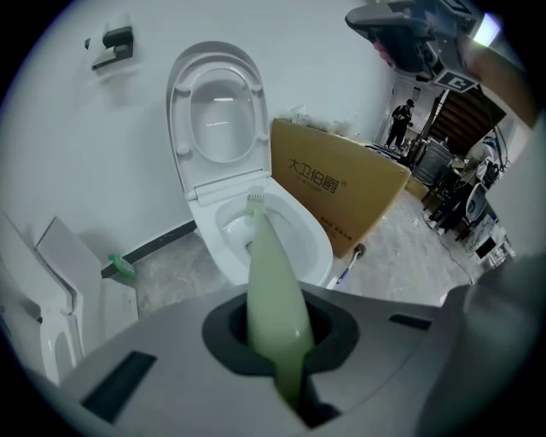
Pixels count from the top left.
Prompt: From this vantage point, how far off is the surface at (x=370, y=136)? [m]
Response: 2.074 metres.

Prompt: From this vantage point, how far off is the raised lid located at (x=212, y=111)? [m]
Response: 0.349 metres.

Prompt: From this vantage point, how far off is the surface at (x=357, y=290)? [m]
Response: 0.604 metres.

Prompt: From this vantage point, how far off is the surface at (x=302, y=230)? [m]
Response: 0.420 metres.

